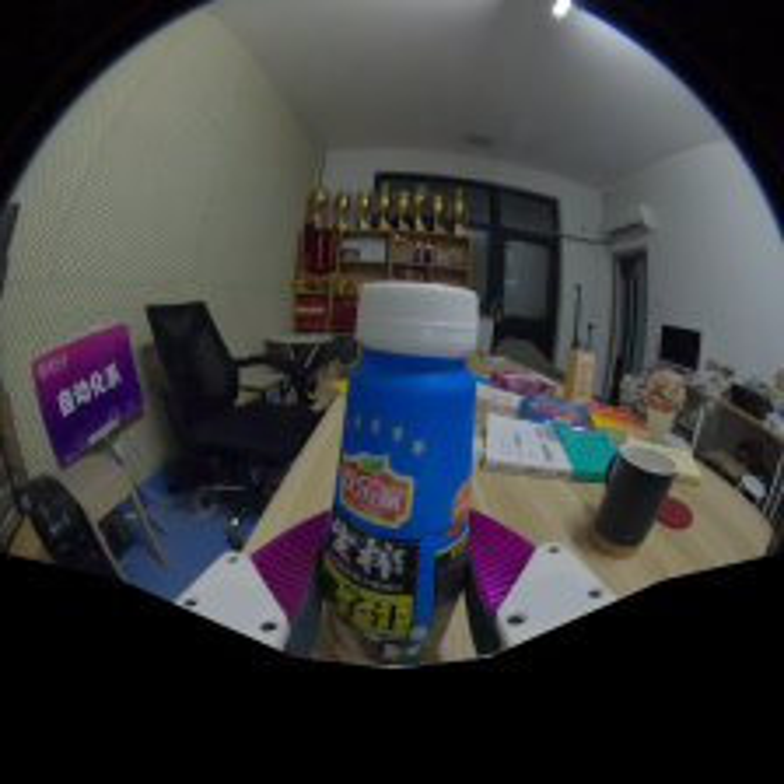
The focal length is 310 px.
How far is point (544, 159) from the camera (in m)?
2.459
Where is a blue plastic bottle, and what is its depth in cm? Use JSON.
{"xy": [397, 554], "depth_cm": 8.1}
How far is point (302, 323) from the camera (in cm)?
313.8
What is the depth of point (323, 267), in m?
2.982
